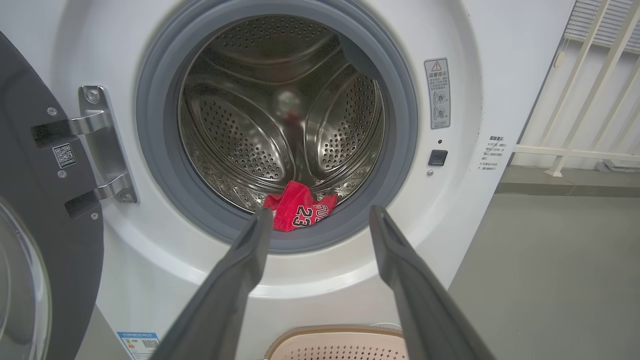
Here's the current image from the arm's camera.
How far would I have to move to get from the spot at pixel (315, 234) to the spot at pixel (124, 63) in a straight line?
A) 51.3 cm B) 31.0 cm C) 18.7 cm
B
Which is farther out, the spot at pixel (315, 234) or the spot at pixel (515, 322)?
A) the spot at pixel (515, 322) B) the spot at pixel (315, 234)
A
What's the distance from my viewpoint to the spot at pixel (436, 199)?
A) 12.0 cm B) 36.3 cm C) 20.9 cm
B
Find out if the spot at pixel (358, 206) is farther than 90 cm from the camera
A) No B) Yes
A
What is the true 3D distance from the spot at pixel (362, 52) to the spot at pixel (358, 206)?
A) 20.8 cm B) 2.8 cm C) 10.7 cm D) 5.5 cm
A
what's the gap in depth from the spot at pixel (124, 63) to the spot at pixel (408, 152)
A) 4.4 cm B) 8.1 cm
B
